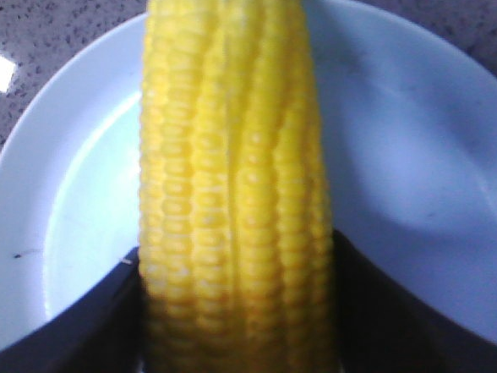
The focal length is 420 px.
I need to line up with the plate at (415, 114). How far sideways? 5.0 centimetres right
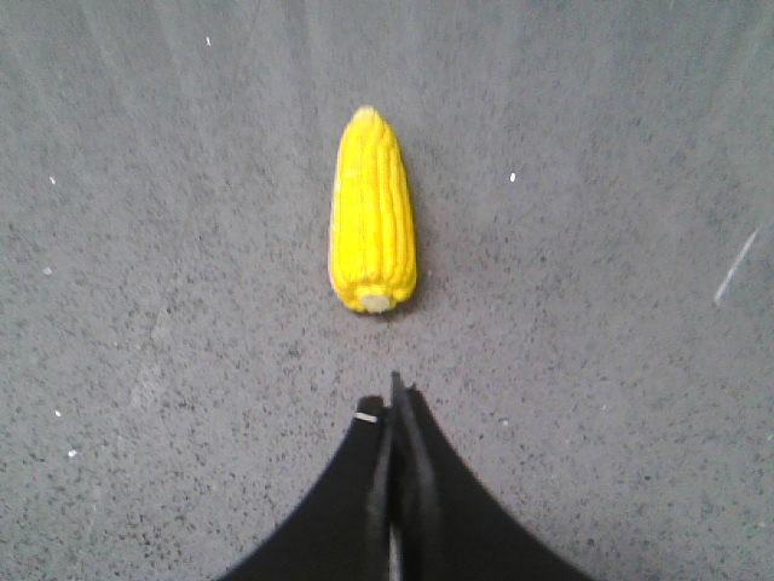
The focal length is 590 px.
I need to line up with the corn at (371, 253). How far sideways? 1.1 centimetres left
